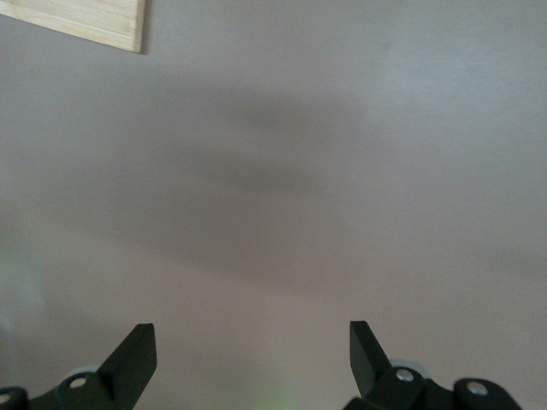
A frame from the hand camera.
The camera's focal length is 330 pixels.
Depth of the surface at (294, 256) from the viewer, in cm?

50.8 cm.

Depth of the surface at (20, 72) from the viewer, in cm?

51.1 cm.

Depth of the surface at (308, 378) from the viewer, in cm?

58.3 cm.

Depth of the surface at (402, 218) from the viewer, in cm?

45.1 cm.

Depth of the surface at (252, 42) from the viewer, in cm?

42.0 cm.

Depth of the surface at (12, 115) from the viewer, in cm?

54.0 cm.

